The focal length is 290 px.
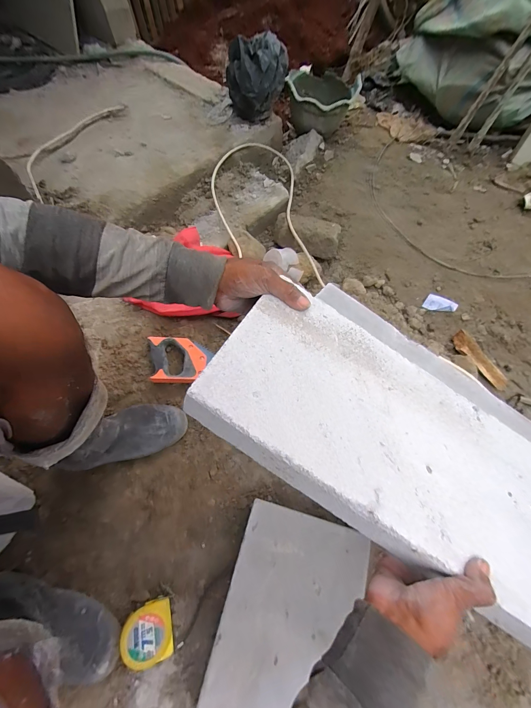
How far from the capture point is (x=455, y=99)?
3.322ft

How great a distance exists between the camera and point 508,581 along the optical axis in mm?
294

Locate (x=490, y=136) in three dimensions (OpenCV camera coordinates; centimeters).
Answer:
(79.5, -76.9, 104.0)

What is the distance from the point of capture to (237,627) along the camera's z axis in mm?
435

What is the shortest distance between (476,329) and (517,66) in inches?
31.75

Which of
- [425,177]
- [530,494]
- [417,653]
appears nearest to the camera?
[417,653]

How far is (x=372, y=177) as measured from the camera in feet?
3.237

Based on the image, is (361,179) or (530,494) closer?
(530,494)

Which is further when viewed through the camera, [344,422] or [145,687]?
[145,687]

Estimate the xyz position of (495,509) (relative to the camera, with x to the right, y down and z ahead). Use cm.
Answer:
(25.2, 17.1, 32.3)

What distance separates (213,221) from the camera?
915 mm

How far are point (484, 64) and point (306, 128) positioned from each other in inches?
22.49

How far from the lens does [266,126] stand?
3.203ft

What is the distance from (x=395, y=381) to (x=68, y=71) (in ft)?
5.811

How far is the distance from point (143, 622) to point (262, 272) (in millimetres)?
556

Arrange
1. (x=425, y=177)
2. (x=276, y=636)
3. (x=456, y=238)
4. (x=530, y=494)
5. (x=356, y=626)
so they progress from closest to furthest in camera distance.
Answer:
1. (x=356, y=626)
2. (x=530, y=494)
3. (x=276, y=636)
4. (x=456, y=238)
5. (x=425, y=177)

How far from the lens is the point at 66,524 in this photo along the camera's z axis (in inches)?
20.73

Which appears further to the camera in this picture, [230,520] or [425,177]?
[425,177]

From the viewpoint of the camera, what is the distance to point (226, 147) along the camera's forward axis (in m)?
0.926

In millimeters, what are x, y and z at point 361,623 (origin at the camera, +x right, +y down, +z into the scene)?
(86, 241, 263)

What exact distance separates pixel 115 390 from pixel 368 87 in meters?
1.493

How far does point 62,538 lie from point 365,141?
1.426 m

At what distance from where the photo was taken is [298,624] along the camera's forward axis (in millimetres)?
429
